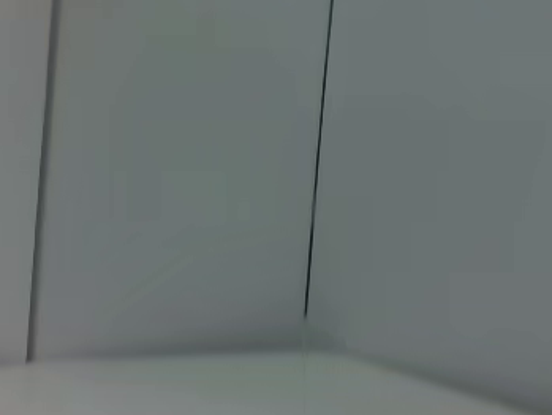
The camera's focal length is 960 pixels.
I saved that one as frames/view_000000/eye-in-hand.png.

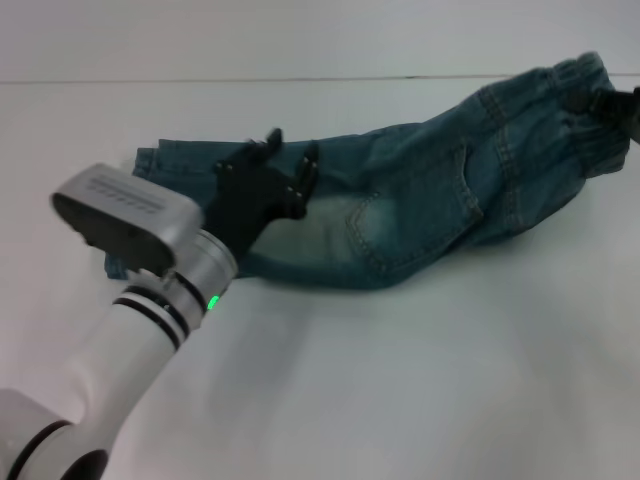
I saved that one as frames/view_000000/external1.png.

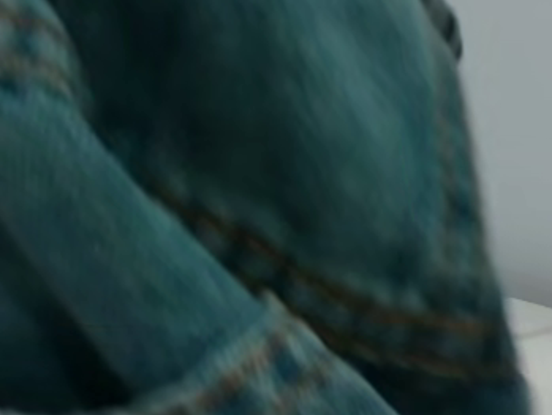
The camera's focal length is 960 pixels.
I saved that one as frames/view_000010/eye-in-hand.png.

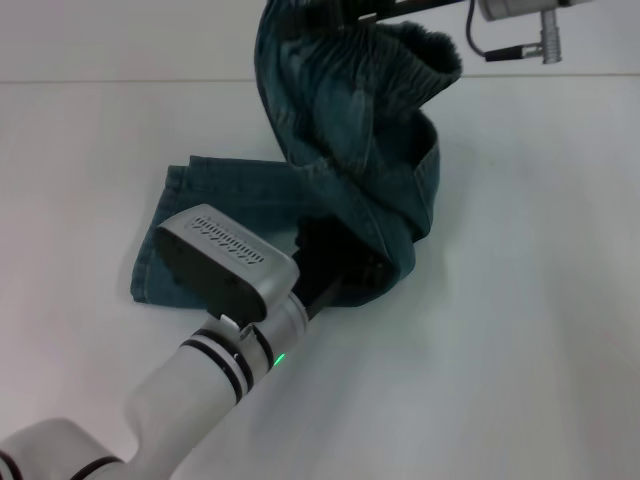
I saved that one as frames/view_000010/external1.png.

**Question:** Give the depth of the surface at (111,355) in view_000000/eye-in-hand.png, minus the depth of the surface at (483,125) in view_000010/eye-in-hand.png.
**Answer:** 17.3 cm

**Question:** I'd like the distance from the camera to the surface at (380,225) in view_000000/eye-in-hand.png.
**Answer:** Approximately 112.5 cm

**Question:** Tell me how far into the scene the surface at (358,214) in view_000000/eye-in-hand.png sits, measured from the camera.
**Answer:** Approximately 114.9 cm

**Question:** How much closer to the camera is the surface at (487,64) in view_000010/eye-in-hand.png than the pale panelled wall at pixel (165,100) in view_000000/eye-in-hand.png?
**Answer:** 19.5 cm

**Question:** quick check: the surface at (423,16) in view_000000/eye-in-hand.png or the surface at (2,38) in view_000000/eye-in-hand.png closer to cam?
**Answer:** The surface at (2,38) in view_000000/eye-in-hand.png

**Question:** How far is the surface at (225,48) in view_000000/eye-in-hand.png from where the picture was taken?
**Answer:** Approximately 107.1 cm

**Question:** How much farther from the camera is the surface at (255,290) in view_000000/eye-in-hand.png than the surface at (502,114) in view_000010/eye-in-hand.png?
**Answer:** 29.4 cm

